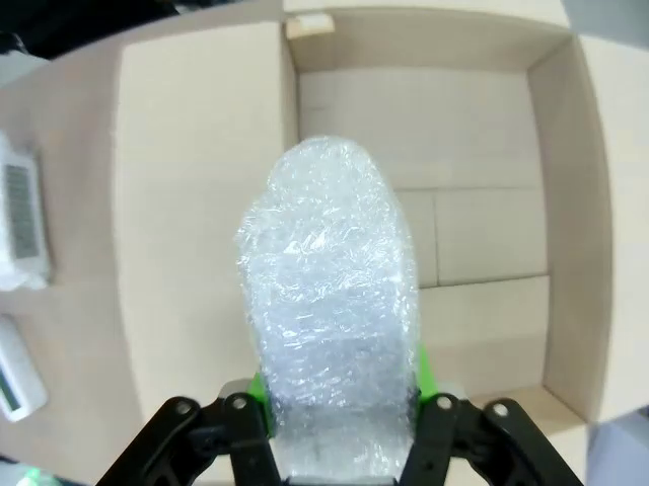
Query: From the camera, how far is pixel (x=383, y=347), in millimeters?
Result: 105 mm
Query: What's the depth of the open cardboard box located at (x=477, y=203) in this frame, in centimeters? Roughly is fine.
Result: 33 cm
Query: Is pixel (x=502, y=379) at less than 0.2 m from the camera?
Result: no
